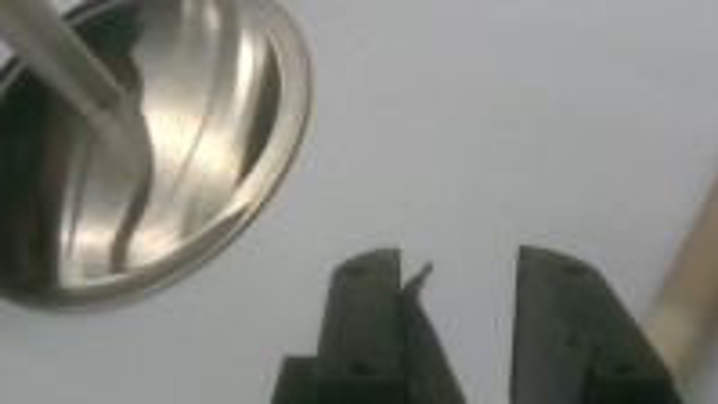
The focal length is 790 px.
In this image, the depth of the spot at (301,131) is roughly 27.3 cm.
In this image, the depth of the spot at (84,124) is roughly 29.3 cm.
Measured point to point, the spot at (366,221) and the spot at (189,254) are 6.1 cm apart.
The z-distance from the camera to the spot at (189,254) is 26.1 cm.
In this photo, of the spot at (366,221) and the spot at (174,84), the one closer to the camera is the spot at (366,221).
